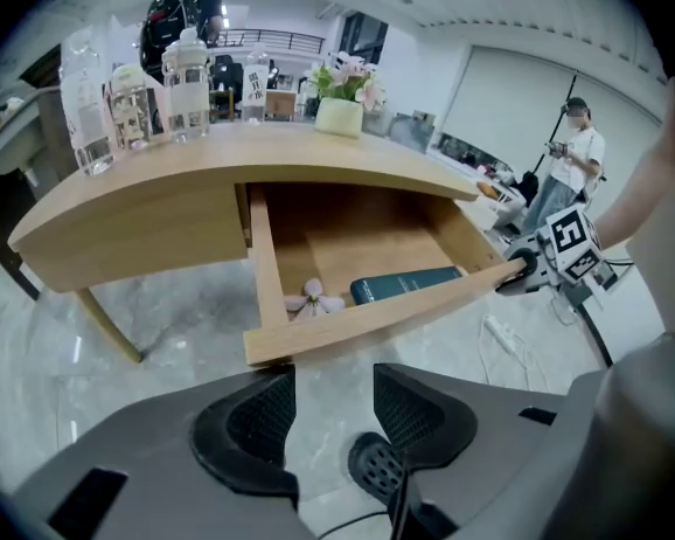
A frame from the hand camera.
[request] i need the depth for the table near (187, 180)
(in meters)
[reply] 0.107 m.
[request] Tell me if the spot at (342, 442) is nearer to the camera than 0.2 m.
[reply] No.
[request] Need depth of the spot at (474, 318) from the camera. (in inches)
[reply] 26.3 in.
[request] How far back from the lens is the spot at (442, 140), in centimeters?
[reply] 254.7 cm.
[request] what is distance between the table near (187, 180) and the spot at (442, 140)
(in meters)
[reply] 3.875 m.
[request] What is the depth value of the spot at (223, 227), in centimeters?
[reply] 16.2 cm.
